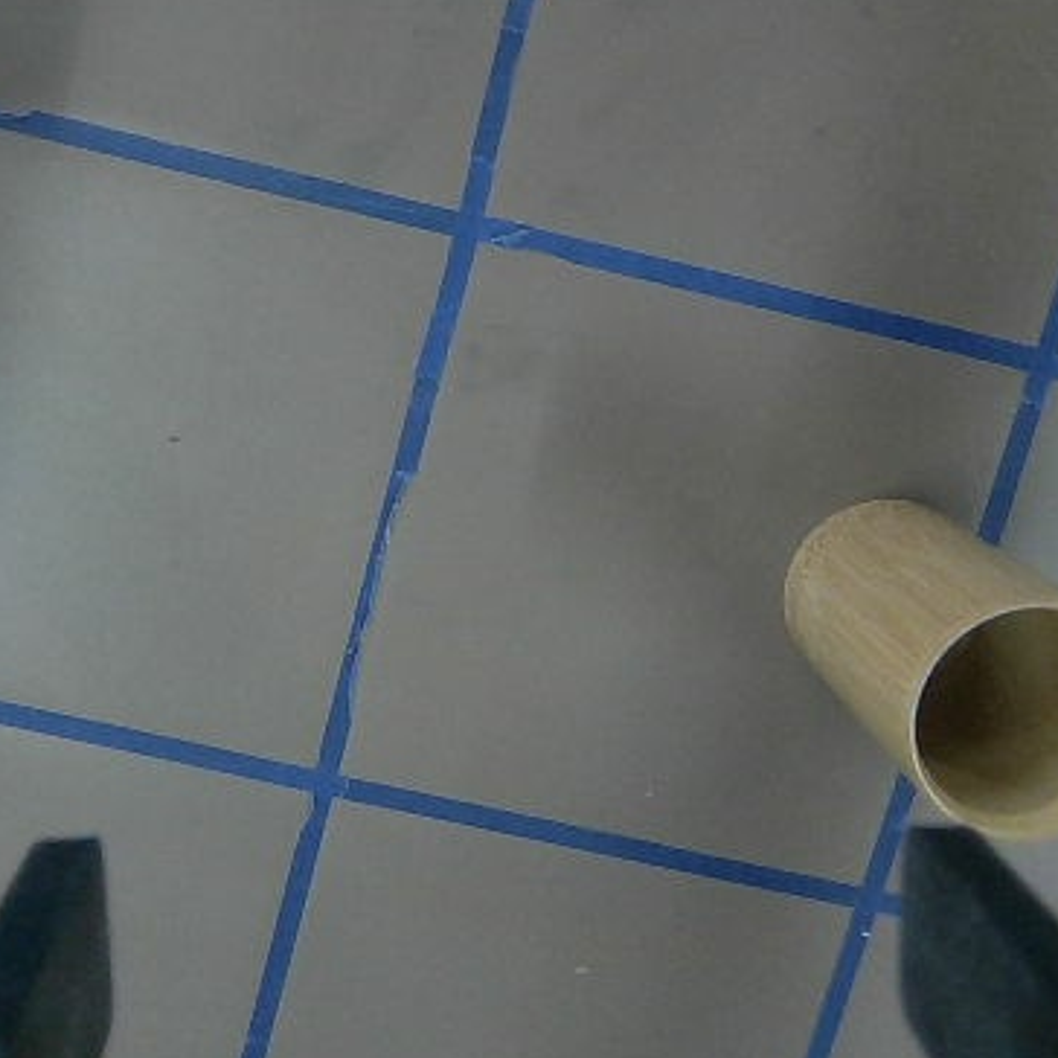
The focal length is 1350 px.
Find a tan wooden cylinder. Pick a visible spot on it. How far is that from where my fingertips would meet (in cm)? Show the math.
Where the fingertips would meet: at (494, 864), depth ≈ 16.0 cm
Tan wooden cylinder: at (1007, 696), depth ≈ 47.7 cm
Forward = object depth − fingertip depth = 47.7 − 16.0 = 31.7 cm
Right of the fingertips ≈ 20.4 cm
Down from the fingertips ≈ 5.5 cm
Total distance = √(forward² + right² + down²) = √(31.7² + 20.4² + 5.5²) = 38.1 cm
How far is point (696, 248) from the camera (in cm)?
52.5
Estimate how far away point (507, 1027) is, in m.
0.577
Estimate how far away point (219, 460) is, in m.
0.537
